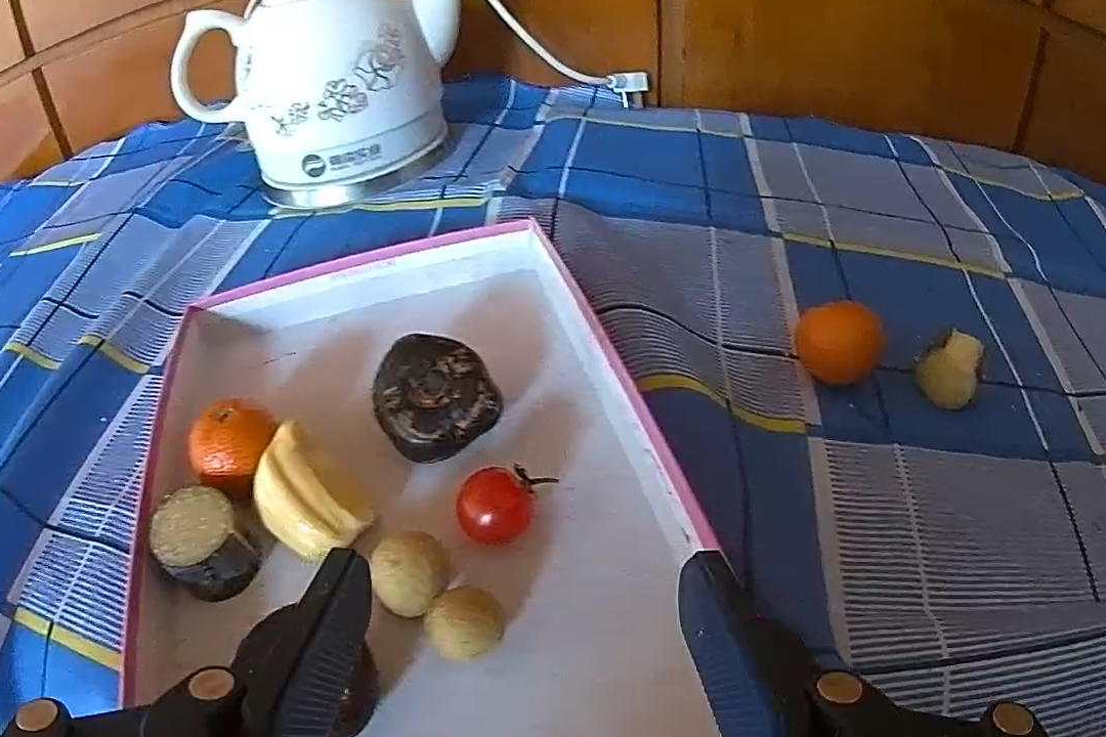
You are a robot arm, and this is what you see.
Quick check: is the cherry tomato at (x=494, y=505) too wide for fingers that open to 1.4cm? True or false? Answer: true
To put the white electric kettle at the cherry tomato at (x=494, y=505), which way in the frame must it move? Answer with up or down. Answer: down
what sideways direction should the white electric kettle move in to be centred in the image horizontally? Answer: right
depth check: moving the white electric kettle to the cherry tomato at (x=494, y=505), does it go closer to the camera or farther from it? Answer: closer
